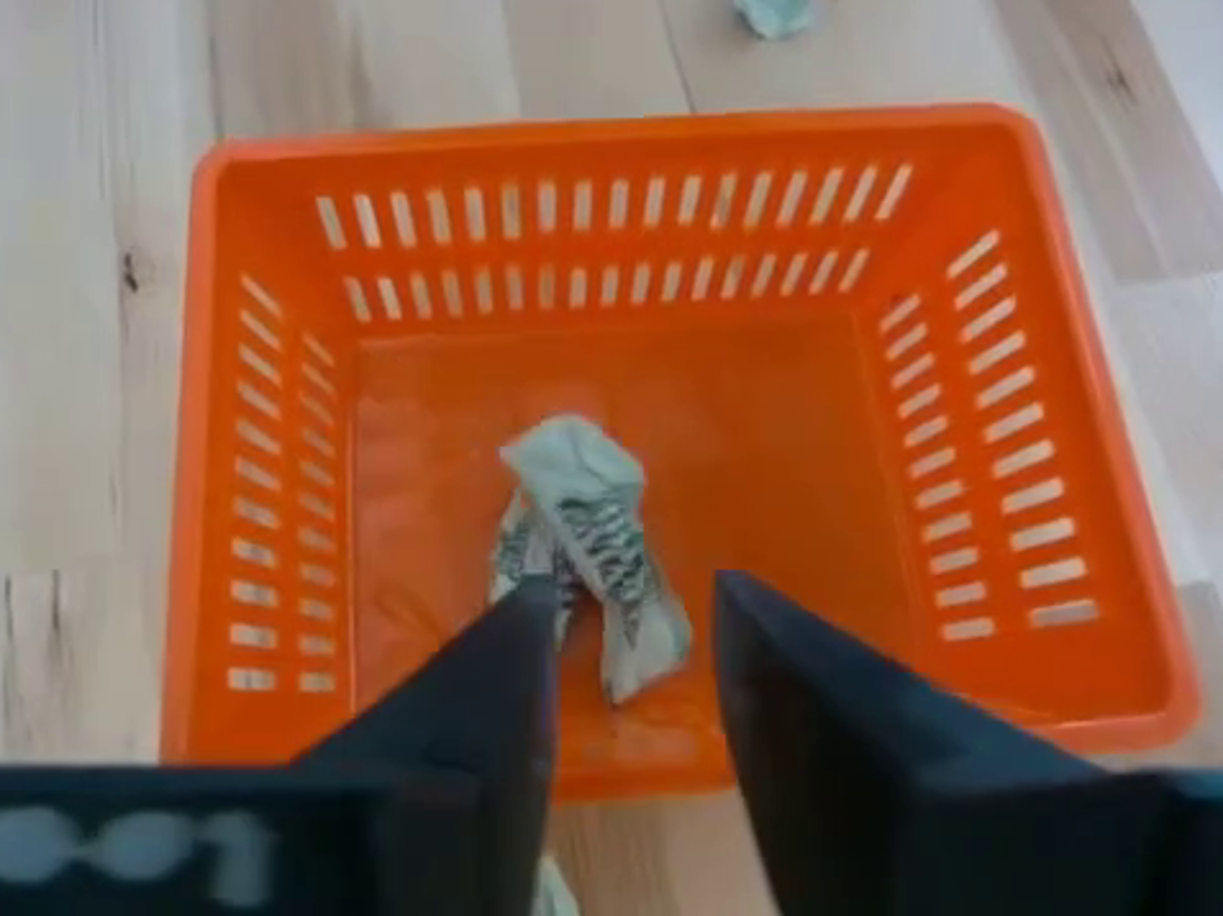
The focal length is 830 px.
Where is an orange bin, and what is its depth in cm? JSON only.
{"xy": [762, 286], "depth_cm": 19.0}
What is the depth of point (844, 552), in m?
0.184
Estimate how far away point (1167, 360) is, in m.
0.203
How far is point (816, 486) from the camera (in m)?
0.188
